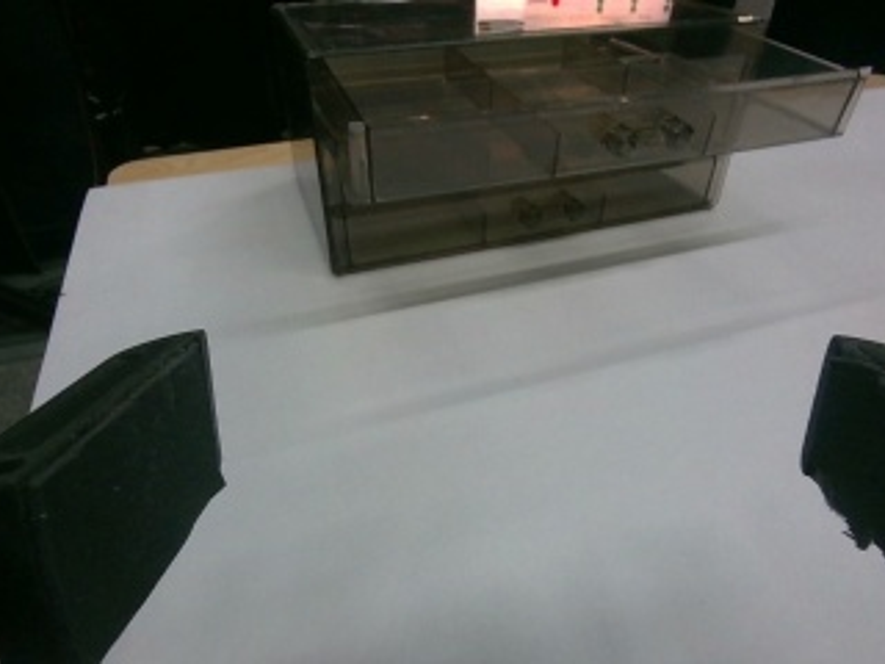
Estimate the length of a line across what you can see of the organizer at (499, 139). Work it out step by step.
True span ≈ 24.1 cm
Edges: (310, 139), (860, 84)
Apparent span = √((860 − 310)² + (139 − 84)²) = 553 px
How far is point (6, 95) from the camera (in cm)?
138.4
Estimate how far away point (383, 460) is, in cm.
21.8
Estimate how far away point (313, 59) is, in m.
0.243
